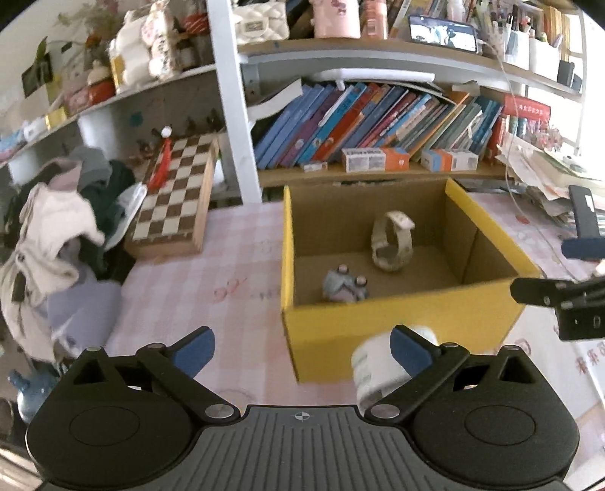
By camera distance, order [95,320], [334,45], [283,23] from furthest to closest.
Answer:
[334,45] > [283,23] > [95,320]

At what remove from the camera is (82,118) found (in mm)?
470

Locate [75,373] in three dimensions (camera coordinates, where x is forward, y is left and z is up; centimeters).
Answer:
(6.3, 7.3, -3.6)

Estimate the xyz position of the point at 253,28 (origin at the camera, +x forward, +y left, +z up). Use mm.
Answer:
(377, 90, 421)

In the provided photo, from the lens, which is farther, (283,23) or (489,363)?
(283,23)

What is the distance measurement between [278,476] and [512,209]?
68.3 cm

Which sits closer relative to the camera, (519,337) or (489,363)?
(489,363)

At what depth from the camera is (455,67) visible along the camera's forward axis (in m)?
0.560

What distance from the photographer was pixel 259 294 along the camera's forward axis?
37.6 cm

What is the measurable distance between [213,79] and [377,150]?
50.2cm

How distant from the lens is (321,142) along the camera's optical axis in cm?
59.2

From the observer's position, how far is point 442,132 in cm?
57.5

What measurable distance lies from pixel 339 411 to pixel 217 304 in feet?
1.085

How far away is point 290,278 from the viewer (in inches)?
9.85

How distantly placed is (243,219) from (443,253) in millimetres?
368

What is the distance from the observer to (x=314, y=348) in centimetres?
22.5

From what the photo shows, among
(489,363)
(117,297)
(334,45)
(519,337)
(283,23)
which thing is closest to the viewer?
(489,363)

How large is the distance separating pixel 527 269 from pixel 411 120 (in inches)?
19.04

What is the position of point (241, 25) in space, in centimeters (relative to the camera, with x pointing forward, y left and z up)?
(37.1, 11.4, 42.8)

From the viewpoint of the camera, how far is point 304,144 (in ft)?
1.952

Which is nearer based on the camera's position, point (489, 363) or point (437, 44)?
point (489, 363)

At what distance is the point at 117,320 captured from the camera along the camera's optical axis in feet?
1.149

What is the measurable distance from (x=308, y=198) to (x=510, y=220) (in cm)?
43.8
